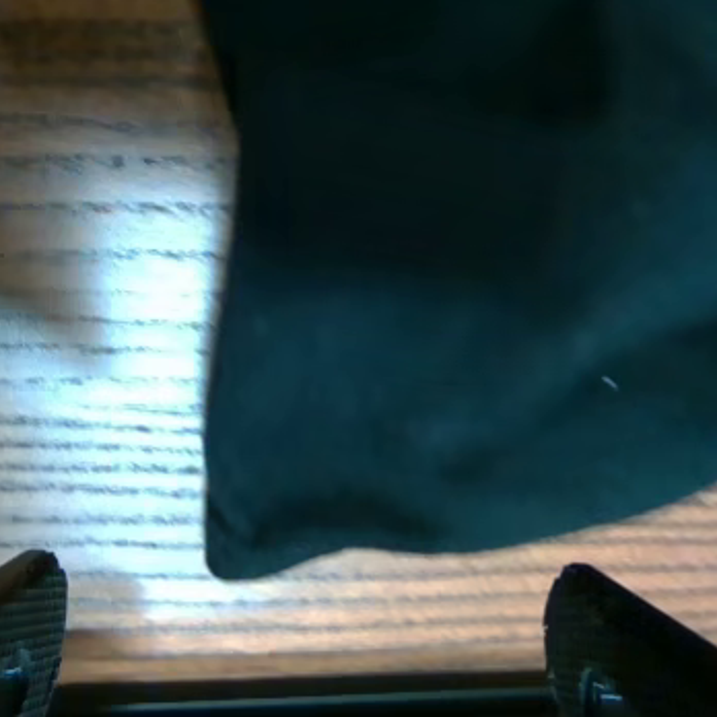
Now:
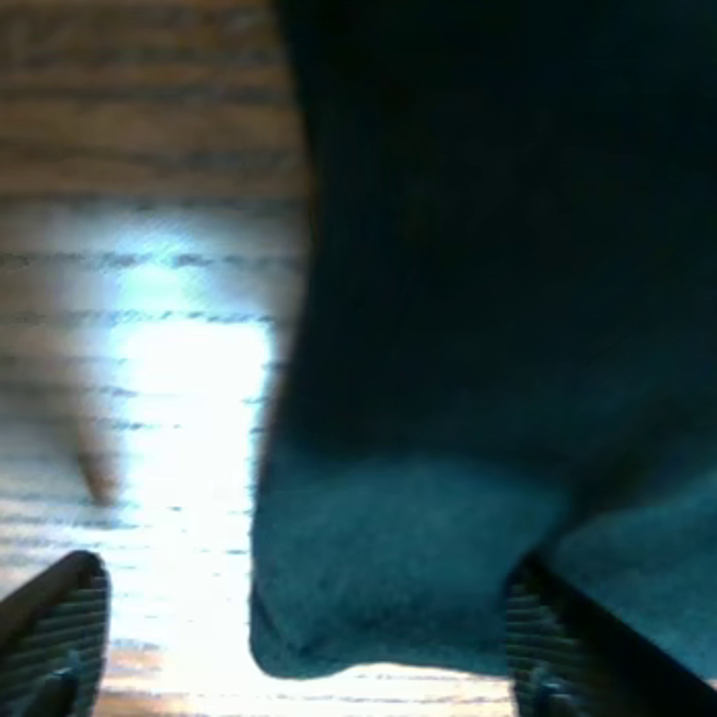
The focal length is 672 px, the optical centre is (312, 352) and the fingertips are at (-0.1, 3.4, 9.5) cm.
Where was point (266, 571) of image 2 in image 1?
[215, 472]
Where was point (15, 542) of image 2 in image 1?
[5, 467]
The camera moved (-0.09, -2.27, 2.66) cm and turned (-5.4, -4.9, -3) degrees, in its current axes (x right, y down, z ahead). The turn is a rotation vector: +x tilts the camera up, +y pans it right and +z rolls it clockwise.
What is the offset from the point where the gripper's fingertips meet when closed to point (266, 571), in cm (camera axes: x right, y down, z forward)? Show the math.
Match in image 1: (215, 472)
Lens distortion: small
With the camera's turn undone = (215, 472) rotated by (5.4, 4.9, 3) degrees = (270, 403)
Parallax in y = 403 - 571 = -168 px
Pixels from centre = 403 - 352 = 51 px
Depth = (focal length * move down - pixels from centre * move ahead) / parallax = (672 * (-2.27) - 51 * 2.66) / (-168) = (-1525.44 - 135.66) / (-168) = -1661.1 / (-168) = 9.9 cm
Right of the camera = (x - centre x) * depth / focal length = (266 - 312) * 9.9 / 672 = -0.7 cm
Down from the camera = (y - centre y) * depth / focal length = (571 - 352) * 9.9 / 672 = 3.2 cm
Offset = (right, down, depth) - fingertips = (-0.7, 3.2, 9.9) - (-0.1, 3.4, 9.5) = (-0.6, -0.2, 0.4) cm
Between the fingers? yes
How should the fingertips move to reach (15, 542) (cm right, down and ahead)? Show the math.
Match in image 1: (5, 467)
Lens distortion: small
With the camera's turn undone = (5, 467) rotated by (5.4, 4.9, 3) degrees = (71, 386)
Parallax in y = 386 - 542 = -156 px
Pixels from centre = 386 - 352 = 34 px
Depth = (focal length * move down - pixels from centre * move ahead) / parallax = (672 * (-2.27) - 34 * 2.66) / (-156) = (-1525.44 - 90.44) / (-156) = -1615.88 / (-156) = 10.4 cm
Right of the camera = (x - centre x) * depth / focal length = (15 - 312) * 10.4 / 672 = -4.6 cm
Down from the camera = (y - centre y) * depth / focal length = (542 - 352) * 10.4 / 672 = 2.9 cm
Offset = (right, down, depth) - fingertips = (-4.6, 2.9, 10.4) - (-0.1, 3.4, 9.5) = (-4.5, -0.5, 0.9) cm
Between the fingers? maybe
